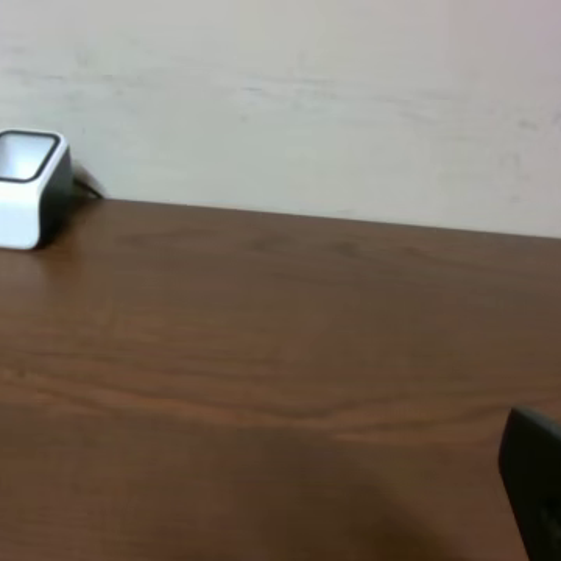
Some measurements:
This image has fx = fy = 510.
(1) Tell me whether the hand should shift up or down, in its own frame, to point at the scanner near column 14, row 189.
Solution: Down
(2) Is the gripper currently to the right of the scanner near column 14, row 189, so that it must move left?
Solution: Yes
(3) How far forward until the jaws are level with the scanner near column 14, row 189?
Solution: About 39.0 cm
